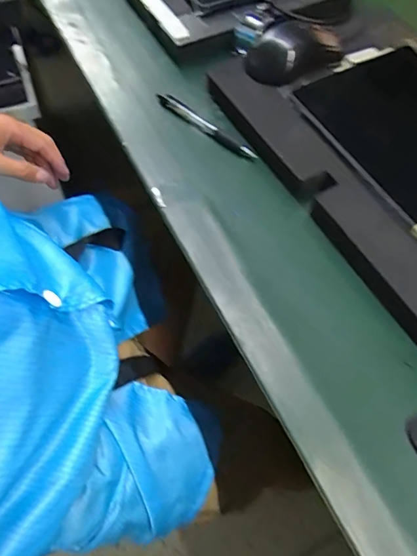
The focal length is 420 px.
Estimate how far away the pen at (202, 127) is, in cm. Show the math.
Edges: (157, 94), (256, 160)
True size across the line of sight ≈ 13.0 cm
Size in pixels = sqrt((256 - 157)^2 + (160 - 94)^2) = 119 px
Distance = focal length * true size / size in pixels = 420 * 13.0 / 119 = 45.9 cm
